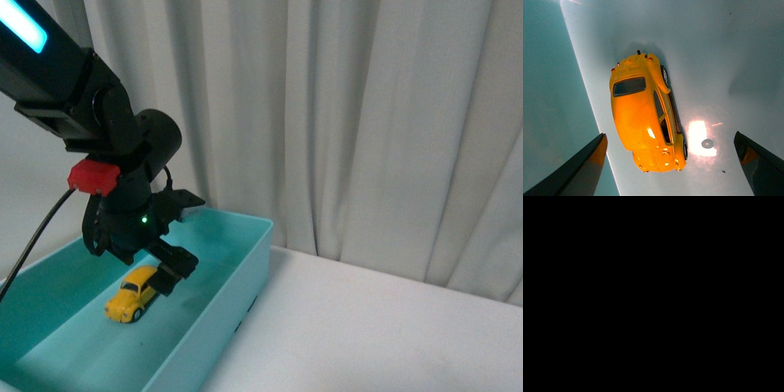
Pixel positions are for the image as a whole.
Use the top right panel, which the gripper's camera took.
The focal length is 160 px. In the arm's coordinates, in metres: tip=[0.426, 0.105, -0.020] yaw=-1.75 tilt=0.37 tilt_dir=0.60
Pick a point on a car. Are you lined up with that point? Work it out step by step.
Car: pixel (645, 118)
Where the gripper would land: (671, 123)
Offset right in the image: about -0.016 m
Offset up in the image: about 0.007 m
Image right, in the arm's axes = (cos(yaw), sin(yaw)) = (cos(-1.75), sin(-1.75)) = (-0.178, -0.984)
Image up, in the arm's axes = (-sin(yaw), cos(yaw)) = (0.984, -0.178)
Move = offset right * image right + offset up * image up = -0.016 * (-0.178, -0.984) + 0.007 * (0.984, -0.178) = (0.010, 0.014) m
New position = tip + move = (0.426, 0.105) + (0.010, 0.014) = (0.436, 0.119) m
Length of the move = sqrt(0.010^2 + 0.014^2) = 0.017 m
Lined up (within 0.02 m)? 0.017 < 0.02, so yes
